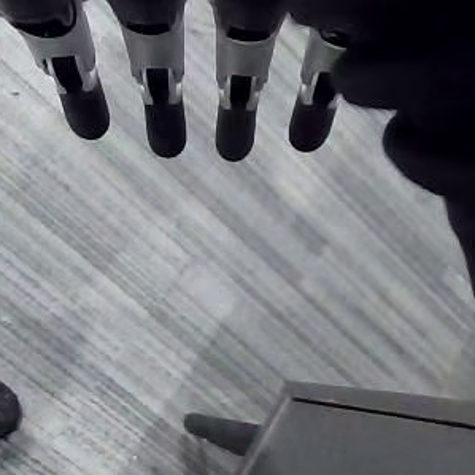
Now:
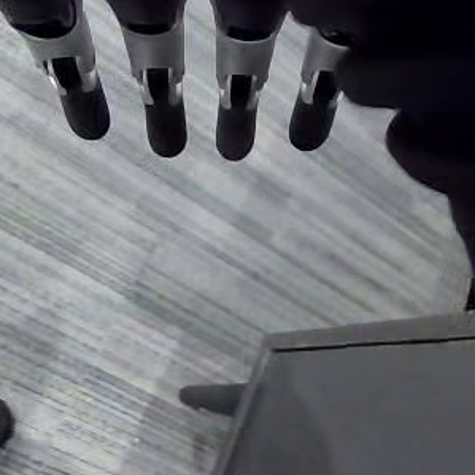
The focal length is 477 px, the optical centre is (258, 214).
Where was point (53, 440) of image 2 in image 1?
[54, 442]
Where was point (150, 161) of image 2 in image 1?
[194, 184]
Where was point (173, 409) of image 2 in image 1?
[175, 433]
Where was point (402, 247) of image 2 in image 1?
[427, 309]
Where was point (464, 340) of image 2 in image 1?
out of view
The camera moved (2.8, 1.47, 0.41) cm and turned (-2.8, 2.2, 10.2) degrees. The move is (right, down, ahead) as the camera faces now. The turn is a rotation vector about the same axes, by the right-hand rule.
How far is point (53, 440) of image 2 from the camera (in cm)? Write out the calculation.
In image 1: (54, 442)
Lens distortion: small
With the camera's turn undone = (54, 442) rotated by (2.8, -2.2, -10.2) degrees = (79, 451)
Shift in x = 79 - 53 = 26 px
Pixels from centre = 79 - 258 = -179 px
Depth = (focal length · move right - pixels from centre · move ahead) / shift = (477 · 2.8 - (-179) · 0.41) / 26 = (1335.6 - (-73.39)) / 26 = 1408.99 / 26 = 54.2 cm
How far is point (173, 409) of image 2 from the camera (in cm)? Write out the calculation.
In image 1: (175, 433)
Lens distortion: small
With the camera's turn undone = (175, 433) rotated by (2.8, -2.2, -10.2) degrees = (196, 419)
Shift in x = 196 - 173 = 23 px
Pixels from centre = 196 - 258 = -62 px
Depth = (focal length · move right - pixels from centre · move ahead) / shift = (477 · 2.8 - (-62) · 0.41) / 23 = (1335.6 - (-25.42)) / 23 = 1361.02 / 23 = 59.2 cm
